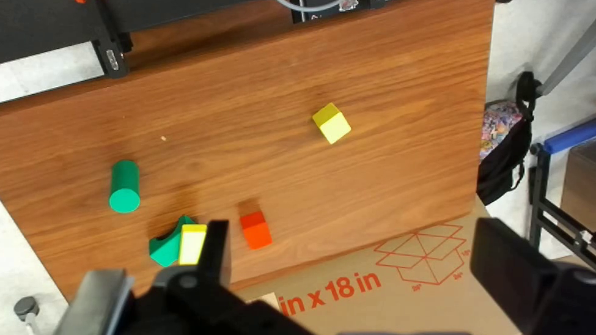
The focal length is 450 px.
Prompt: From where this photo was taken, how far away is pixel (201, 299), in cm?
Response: 10.4 cm.

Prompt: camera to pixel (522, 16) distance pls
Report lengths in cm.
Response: 135.6 cm.

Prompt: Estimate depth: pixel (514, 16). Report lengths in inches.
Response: 53.1 in.

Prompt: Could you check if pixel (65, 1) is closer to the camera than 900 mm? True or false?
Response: True.

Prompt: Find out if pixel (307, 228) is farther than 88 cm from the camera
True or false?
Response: False.

